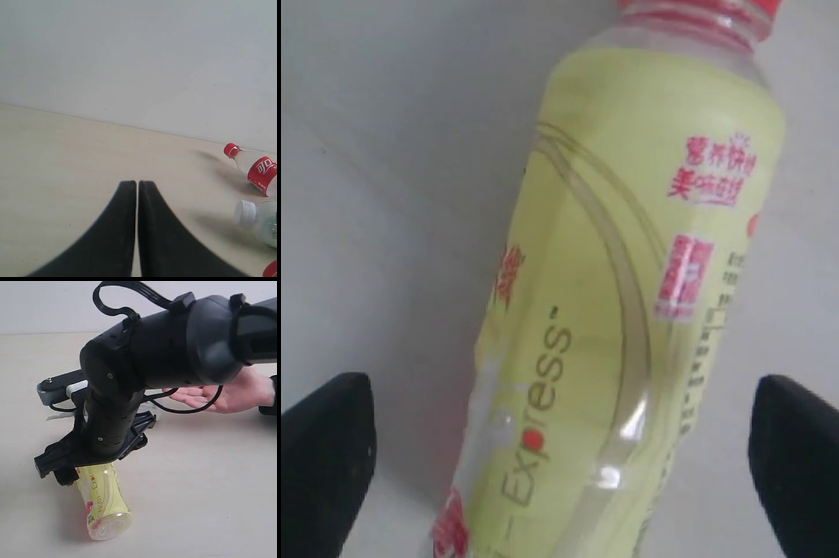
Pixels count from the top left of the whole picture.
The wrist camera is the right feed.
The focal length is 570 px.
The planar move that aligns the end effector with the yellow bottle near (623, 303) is 1.3 centimeters to the right and 1.7 centimeters up.
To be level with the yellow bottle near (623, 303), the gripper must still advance 1.9 centimeters.
